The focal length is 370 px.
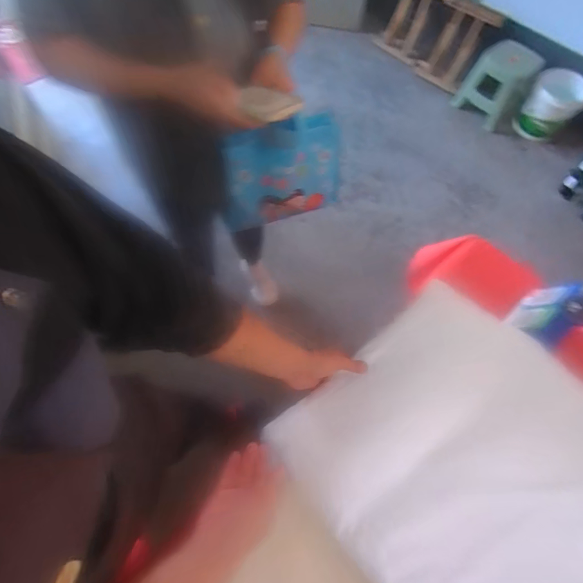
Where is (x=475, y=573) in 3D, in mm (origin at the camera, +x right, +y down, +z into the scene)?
(262, 403, 537)

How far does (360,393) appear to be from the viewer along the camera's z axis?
0.686m

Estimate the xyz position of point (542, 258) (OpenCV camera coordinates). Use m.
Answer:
(1.445, -0.191, 2.179)

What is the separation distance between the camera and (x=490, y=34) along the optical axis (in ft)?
7.036

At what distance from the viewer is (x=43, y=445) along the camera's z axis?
0.228 meters

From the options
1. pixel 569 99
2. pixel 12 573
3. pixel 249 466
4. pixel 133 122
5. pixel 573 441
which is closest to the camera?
pixel 12 573

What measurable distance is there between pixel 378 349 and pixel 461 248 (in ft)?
2.005

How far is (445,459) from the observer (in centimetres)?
60.9

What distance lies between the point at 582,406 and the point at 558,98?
2.119 m

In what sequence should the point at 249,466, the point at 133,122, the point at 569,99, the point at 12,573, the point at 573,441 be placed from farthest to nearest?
the point at 569,99
the point at 133,122
the point at 573,441
the point at 249,466
the point at 12,573

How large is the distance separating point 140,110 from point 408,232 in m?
1.480

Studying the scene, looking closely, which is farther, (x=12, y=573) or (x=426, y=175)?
(x=426, y=175)

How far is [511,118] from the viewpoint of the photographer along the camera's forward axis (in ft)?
7.227

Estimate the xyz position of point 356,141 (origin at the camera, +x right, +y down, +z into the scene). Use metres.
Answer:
(0.371, -0.856, 2.144)

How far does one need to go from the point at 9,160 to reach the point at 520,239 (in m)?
2.546

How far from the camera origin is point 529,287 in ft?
3.301

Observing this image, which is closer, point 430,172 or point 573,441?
point 573,441

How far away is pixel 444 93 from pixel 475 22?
14.61 inches

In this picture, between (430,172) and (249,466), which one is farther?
(430,172)

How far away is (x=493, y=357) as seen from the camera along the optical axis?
2.288ft

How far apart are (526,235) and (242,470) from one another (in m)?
2.308

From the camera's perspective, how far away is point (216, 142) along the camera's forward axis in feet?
2.563

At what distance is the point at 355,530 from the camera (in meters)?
0.547
